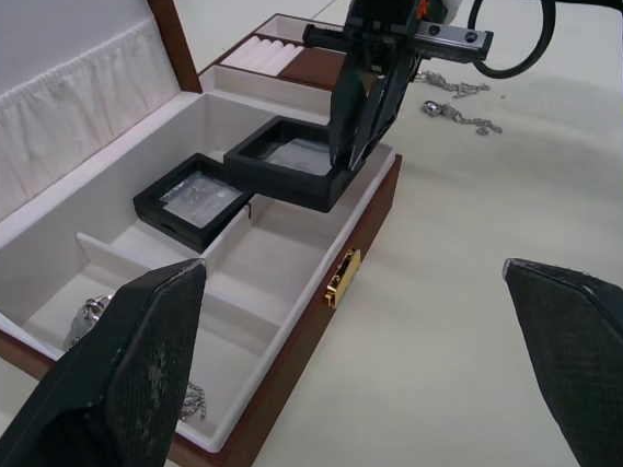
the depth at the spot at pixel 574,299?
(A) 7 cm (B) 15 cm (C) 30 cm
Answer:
A
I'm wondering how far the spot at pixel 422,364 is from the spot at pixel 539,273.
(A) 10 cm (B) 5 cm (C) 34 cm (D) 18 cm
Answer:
D
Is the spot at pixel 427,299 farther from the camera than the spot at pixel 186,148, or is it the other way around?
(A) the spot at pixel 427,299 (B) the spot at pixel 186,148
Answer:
B
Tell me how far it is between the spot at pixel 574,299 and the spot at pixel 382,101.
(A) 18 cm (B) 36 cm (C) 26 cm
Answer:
A
